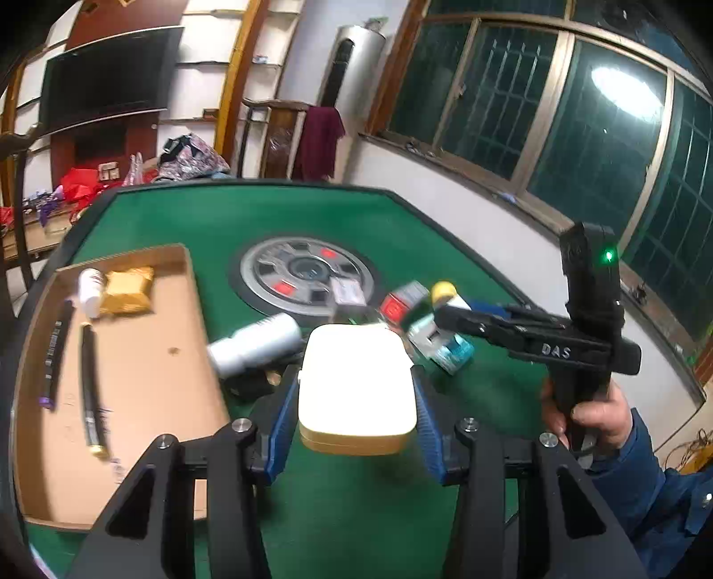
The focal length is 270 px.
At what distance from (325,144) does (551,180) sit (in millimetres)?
1137

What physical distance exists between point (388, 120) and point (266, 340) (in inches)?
87.99

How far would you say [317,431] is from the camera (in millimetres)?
85

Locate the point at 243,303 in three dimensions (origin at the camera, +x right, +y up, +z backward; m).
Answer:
(-0.132, -0.004, -0.303)

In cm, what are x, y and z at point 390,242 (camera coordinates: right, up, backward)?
(7.0, 11.7, -54.9)

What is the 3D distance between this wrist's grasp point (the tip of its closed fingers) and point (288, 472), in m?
0.12

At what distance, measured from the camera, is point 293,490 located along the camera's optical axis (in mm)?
164

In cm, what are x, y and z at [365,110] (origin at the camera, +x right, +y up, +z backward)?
(7.9, 152.7, -181.4)

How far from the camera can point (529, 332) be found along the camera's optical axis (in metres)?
0.14

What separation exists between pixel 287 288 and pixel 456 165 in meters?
1.55

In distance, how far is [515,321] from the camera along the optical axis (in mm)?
164

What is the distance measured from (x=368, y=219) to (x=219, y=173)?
1.60 m

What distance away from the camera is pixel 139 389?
6.82 inches

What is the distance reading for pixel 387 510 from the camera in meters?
0.17

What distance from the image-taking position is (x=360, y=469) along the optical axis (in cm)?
19.1

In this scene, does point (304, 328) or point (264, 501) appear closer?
point (264, 501)

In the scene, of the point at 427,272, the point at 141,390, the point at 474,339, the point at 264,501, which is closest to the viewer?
the point at 264,501

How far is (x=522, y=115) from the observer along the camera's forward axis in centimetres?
105.6

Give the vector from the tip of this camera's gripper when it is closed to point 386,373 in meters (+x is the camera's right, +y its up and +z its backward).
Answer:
(0.013, 0.005, 0.022)

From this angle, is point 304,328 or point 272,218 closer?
point 304,328

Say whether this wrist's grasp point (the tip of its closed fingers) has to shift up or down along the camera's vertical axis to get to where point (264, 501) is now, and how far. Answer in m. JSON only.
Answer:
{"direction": "down", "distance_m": 0.110}

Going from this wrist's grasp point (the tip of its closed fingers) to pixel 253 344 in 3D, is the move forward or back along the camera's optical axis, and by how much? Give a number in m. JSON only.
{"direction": "forward", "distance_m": 0.075}

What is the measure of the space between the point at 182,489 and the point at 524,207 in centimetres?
141.5

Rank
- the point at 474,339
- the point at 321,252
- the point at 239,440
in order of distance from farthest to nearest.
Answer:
the point at 321,252 > the point at 474,339 > the point at 239,440

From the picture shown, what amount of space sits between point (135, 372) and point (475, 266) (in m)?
0.64

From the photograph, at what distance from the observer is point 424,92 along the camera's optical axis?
1526 mm
